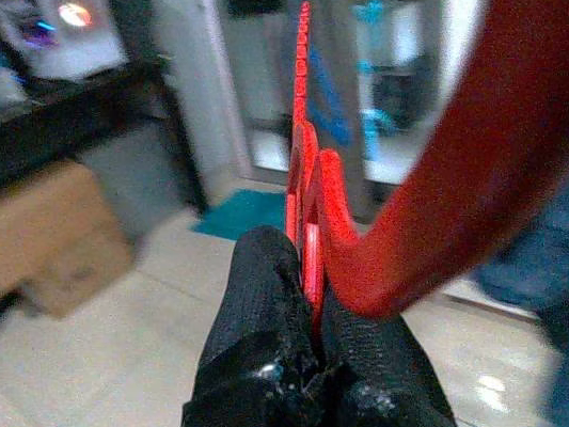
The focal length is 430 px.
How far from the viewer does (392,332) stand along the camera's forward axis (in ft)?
0.23

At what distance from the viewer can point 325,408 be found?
0.06 m

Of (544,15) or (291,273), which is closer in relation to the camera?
(544,15)

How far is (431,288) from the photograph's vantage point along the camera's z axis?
6.2cm

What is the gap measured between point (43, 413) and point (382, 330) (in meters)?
1.21

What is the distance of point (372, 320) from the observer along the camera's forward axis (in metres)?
0.07

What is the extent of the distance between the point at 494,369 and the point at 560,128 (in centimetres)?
104.2

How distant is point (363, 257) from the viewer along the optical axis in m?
0.07

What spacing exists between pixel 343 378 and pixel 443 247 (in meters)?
0.02

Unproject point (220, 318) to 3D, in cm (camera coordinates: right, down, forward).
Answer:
(-1.1, 1.7, 7.0)

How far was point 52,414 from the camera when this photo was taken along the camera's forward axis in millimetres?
999

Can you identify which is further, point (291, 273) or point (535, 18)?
point (291, 273)

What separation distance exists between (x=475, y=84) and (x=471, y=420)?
1002 mm

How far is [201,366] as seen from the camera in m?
0.07

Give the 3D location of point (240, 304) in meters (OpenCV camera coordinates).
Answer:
(-0.007, 0.015, 0.070)

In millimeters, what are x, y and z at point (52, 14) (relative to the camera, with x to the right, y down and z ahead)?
(-608, -523, 1082)

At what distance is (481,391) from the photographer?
3.018 feet

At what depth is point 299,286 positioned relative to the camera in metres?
0.07

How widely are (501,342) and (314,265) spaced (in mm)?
1061
